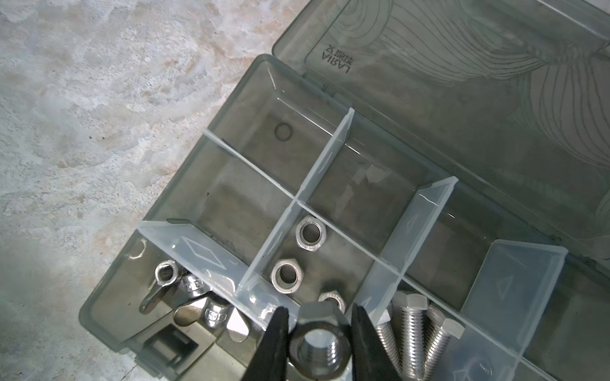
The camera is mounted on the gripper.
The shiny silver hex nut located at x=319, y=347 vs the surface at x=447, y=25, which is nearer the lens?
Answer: shiny silver hex nut located at x=319, y=347
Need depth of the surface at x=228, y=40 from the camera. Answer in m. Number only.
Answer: 0.215
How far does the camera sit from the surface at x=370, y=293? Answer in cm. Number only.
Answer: 15.3
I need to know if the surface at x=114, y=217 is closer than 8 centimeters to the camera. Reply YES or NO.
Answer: NO.
